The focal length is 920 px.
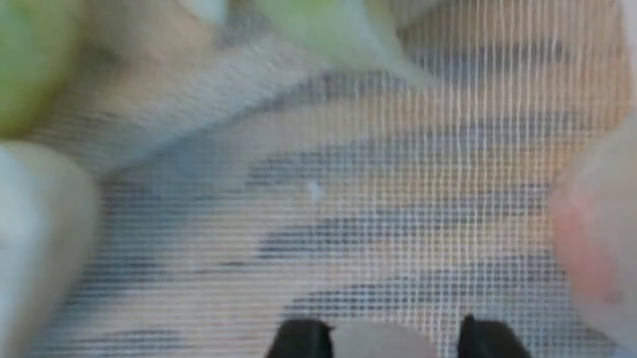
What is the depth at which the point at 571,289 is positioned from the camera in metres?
0.17

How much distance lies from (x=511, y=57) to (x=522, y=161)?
0.78 inches

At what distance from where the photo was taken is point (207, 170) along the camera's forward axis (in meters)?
0.17

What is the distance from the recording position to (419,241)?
6.79 inches

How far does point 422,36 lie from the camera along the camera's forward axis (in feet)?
0.57

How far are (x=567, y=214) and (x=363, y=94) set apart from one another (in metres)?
0.04

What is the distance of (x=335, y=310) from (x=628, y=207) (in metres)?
0.06

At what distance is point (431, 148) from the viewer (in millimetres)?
173

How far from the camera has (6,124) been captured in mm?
158

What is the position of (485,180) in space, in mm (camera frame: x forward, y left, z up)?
(173, -31, 0)

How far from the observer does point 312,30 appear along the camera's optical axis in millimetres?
156

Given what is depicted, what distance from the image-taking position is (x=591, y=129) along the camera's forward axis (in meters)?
0.17

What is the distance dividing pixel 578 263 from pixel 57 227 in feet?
0.30

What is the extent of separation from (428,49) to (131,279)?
2.74 inches

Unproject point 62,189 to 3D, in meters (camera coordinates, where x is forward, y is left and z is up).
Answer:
(0.152, 0.041, -0.002)

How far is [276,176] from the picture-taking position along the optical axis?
17.2cm

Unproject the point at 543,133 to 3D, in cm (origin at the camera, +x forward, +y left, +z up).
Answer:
(17.3, -4.3, 0.9)
